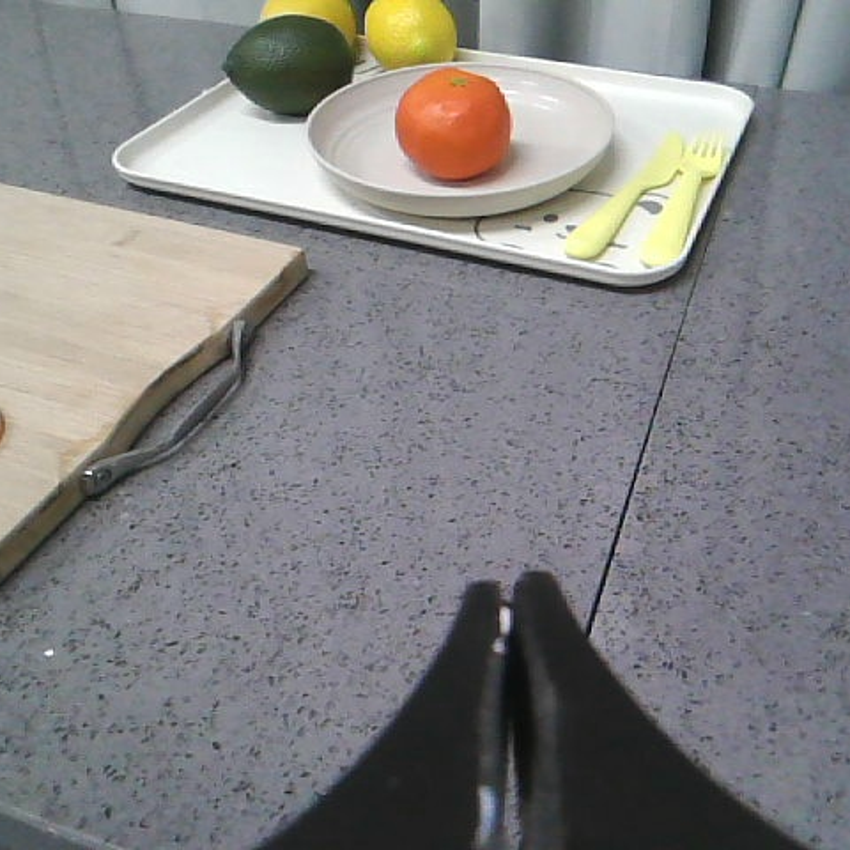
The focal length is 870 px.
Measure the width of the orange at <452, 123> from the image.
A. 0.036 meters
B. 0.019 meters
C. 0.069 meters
C

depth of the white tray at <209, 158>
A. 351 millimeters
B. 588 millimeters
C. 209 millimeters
B

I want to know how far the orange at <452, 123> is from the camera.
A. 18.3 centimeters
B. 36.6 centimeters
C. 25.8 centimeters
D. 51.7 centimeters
D

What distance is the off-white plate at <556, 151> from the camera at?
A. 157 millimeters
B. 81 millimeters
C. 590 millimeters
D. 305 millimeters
C

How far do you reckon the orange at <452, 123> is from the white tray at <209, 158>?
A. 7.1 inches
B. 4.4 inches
A

